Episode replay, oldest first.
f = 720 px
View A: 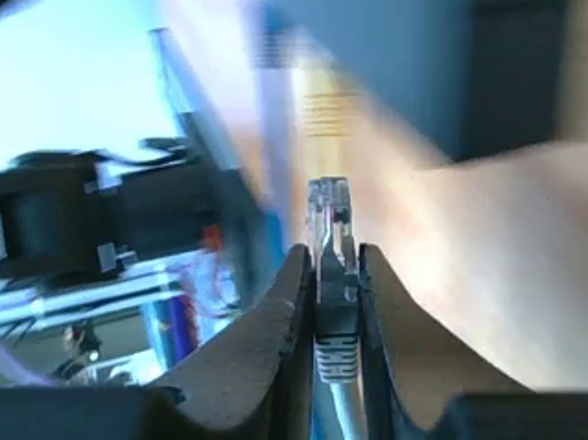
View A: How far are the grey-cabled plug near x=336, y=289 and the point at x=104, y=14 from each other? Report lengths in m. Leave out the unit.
0.667
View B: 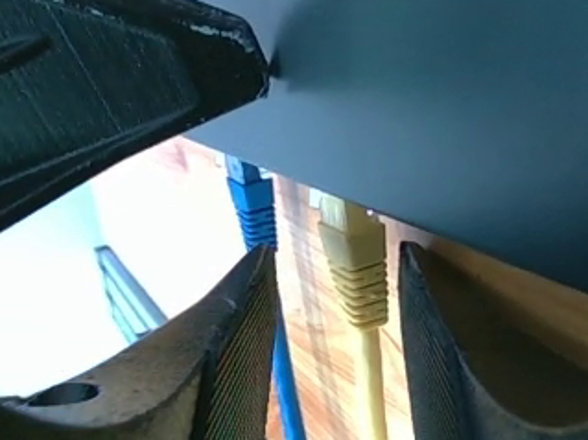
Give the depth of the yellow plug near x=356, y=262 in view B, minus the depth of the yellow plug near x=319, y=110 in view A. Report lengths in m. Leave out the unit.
-0.130
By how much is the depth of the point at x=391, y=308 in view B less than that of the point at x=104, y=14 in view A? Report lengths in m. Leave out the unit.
0.564
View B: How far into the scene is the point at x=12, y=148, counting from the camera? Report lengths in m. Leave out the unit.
0.122
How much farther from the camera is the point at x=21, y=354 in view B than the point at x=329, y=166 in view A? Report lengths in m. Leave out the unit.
0.437
